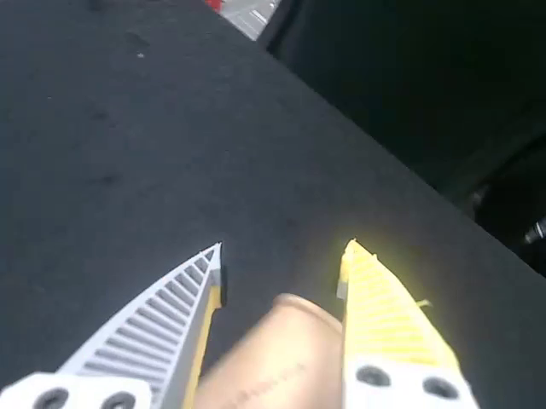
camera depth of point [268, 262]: 22.2 centimetres.
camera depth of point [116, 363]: 8.2 centimetres.
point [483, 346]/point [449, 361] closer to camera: Point [449, 361].
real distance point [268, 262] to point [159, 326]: 13.3 centimetres.
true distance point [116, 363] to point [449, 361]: 7.0 centimetres.
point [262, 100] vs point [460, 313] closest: Point [460, 313].
